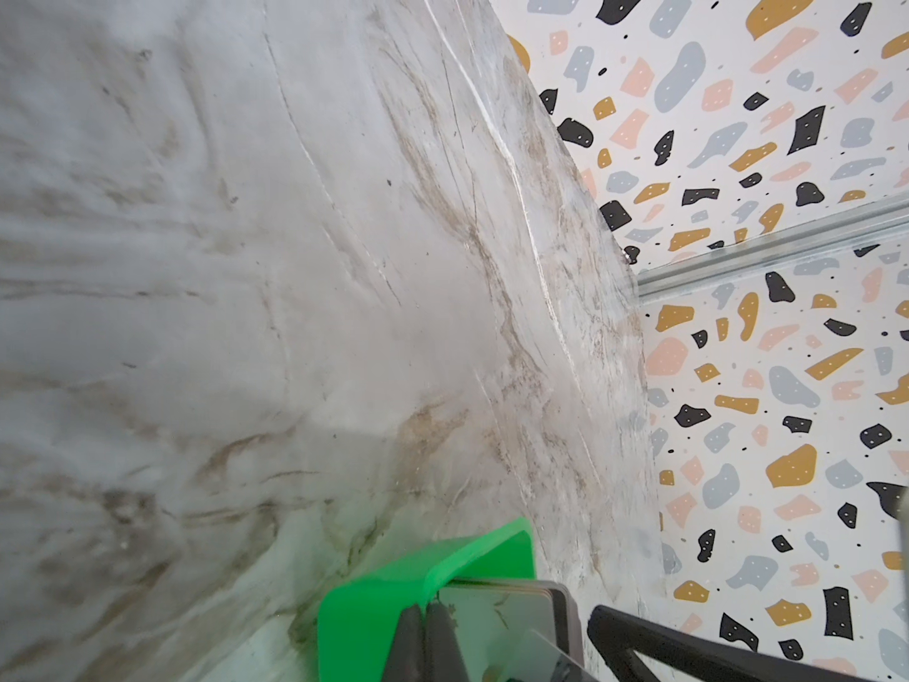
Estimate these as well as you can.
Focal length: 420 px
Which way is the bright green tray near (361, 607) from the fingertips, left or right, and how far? Left 1.7 cm
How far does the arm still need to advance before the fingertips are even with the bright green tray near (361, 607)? 1.6 cm
